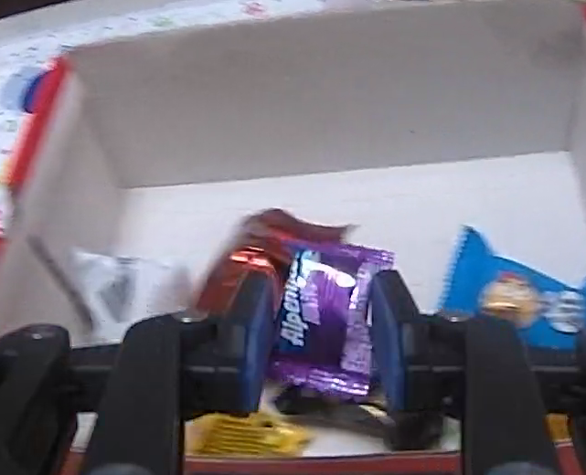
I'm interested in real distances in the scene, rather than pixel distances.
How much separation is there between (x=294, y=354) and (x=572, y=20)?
24.7 cm

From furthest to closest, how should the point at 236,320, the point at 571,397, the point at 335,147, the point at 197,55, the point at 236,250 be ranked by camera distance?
the point at 335,147 → the point at 197,55 → the point at 236,250 → the point at 236,320 → the point at 571,397

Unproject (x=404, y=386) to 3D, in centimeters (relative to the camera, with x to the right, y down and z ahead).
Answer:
(1.6, 2.2, 9.9)

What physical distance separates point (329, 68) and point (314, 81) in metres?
0.012

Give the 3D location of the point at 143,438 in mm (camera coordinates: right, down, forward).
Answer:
(-16, 22, 69)

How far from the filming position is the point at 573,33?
312mm

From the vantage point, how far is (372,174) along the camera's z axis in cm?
39.4

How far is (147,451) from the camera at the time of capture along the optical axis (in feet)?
0.217

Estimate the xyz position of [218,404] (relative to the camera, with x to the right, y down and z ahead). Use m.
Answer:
(-0.011, 0.025, 0.099)

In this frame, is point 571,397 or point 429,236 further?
point 429,236

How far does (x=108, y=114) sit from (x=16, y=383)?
30.9 cm

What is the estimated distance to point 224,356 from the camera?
0.101 m

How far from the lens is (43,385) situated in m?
0.081

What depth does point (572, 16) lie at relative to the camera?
12.00 inches

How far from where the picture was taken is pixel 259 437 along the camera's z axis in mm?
285

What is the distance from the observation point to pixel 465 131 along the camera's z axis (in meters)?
0.370

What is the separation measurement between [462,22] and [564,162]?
0.114 meters

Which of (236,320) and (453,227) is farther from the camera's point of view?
(453,227)

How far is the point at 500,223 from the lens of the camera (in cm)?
35.9

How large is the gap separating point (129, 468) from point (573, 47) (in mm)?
324

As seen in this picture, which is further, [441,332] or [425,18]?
[425,18]

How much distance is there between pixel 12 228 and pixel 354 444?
0.569 feet

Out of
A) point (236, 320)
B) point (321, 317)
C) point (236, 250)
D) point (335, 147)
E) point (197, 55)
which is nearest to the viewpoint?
point (236, 320)
